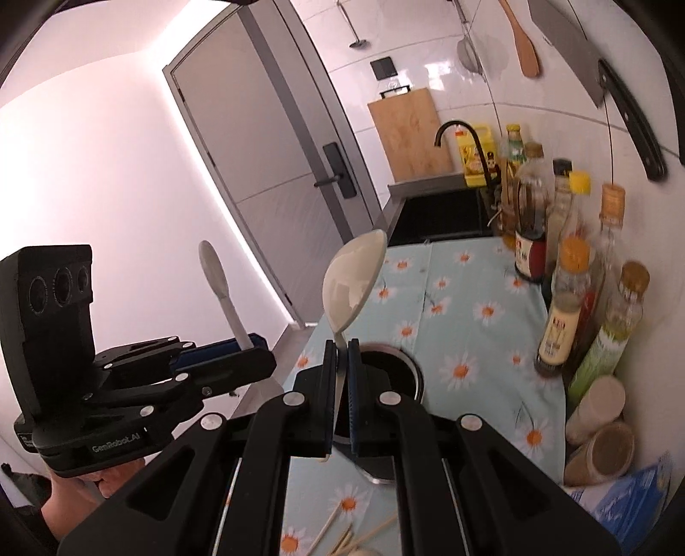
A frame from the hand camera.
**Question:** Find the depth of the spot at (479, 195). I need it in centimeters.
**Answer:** 87.3 cm.

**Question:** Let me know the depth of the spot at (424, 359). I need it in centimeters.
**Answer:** 39.6 cm.

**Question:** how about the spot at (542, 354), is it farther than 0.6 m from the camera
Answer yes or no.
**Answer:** No.

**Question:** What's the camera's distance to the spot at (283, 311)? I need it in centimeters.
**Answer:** 198.7 cm.

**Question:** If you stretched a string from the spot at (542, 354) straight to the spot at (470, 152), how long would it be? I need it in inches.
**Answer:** 32.7 in.

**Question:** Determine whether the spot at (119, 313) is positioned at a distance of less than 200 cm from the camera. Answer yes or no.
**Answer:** Yes.

